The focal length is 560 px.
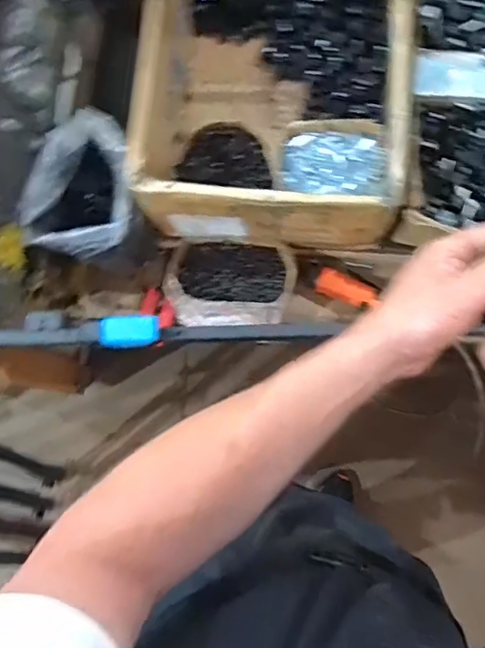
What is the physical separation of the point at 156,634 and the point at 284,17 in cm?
84.1

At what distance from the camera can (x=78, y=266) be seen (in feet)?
3.01

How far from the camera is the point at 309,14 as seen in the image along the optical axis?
0.86 meters

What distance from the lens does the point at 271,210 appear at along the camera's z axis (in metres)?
0.72

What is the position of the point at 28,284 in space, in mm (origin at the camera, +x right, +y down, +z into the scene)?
(-293, -58, 818)

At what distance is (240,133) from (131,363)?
837 mm

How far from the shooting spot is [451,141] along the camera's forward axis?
2.570 ft

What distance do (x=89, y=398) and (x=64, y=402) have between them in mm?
62

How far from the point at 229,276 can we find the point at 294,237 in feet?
0.39

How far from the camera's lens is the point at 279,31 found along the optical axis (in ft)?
2.83

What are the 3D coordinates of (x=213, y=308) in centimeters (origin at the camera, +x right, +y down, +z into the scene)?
(-3.7, -2.5, 79.6)

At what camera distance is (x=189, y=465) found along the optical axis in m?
0.39

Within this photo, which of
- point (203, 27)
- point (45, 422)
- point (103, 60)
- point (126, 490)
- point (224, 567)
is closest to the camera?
point (126, 490)

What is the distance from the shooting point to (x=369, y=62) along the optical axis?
0.85 meters

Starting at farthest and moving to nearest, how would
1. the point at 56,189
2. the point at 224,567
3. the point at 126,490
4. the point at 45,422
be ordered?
the point at 45,422, the point at 56,189, the point at 224,567, the point at 126,490

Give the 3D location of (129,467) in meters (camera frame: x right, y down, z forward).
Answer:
(-0.075, 0.097, 0.401)

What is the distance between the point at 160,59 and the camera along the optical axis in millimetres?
739

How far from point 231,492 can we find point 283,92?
27.75 inches

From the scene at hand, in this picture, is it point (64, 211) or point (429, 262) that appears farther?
point (64, 211)

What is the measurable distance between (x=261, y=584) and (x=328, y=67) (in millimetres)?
756

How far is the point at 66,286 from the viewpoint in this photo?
2.993ft
